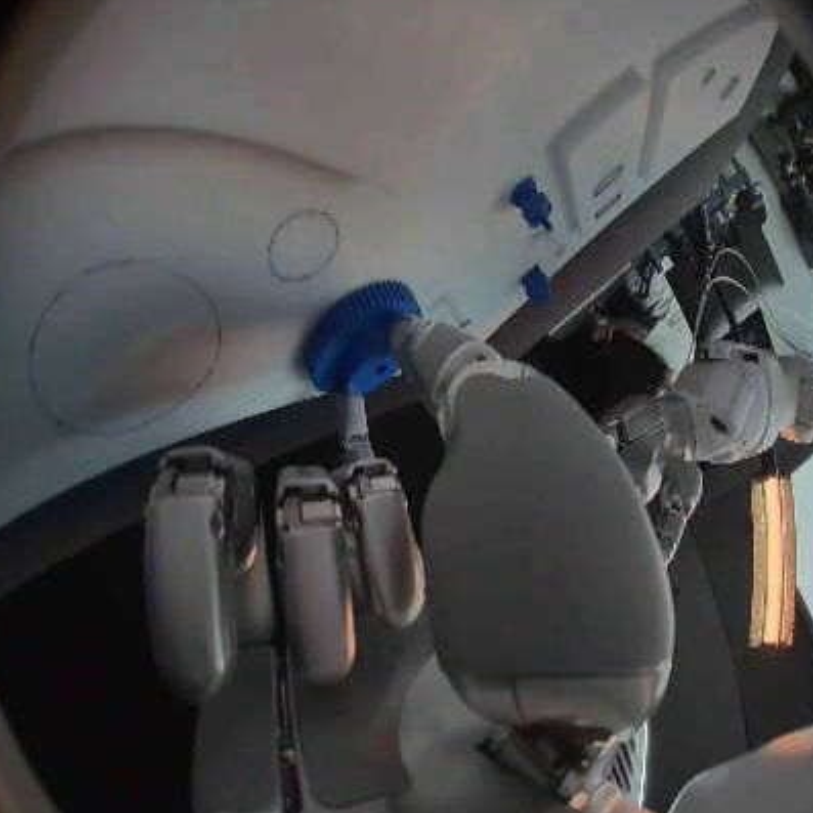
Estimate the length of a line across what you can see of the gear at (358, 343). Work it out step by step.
Real span ≈ 5.7 cm
Edge pixels: (310, 378), (417, 302)
Apparent span = √((417 − 310)² + (378 − 302)²) = 131 px
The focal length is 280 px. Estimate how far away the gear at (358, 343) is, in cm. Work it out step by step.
Distance from the camera = focal length × real span / apparent span = 280 × 5.7 / 131 = 12.2 cm
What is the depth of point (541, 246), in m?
0.173
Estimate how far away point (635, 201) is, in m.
0.182
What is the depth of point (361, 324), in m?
0.114
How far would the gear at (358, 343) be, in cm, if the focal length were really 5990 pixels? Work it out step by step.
Distance from the camera = focal length × real span / apparent span = 5990 × 5.7 / 131 = 260.6 cm
